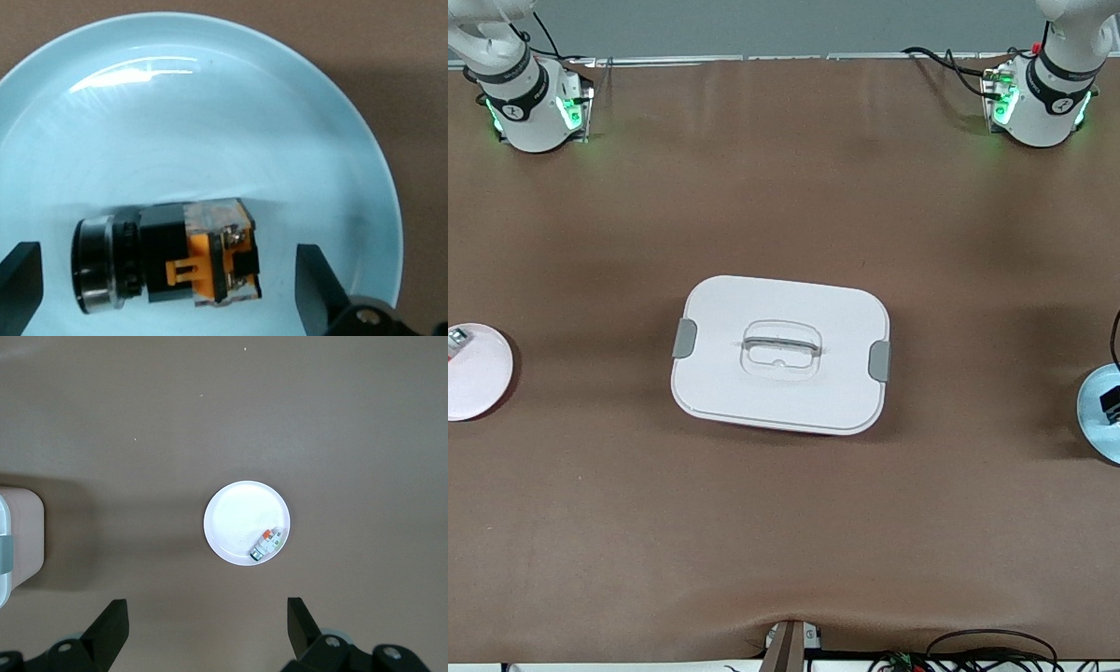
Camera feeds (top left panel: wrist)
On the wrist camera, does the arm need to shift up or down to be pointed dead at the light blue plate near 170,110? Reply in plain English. Up, as the camera sees it.
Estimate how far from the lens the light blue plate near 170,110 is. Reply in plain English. Somewhere near 18.0 centimeters.
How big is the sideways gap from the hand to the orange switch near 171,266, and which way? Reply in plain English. My estimate is 0.2 centimeters right.
